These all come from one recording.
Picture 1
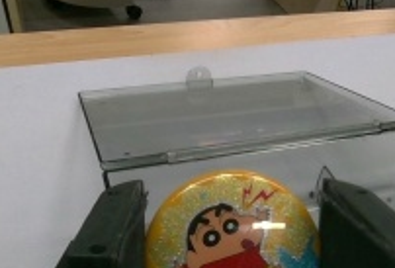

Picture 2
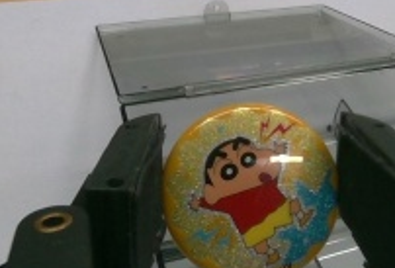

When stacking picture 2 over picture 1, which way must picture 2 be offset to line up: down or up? Down.
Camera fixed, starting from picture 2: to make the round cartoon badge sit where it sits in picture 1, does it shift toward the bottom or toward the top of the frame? Toward the bottom.
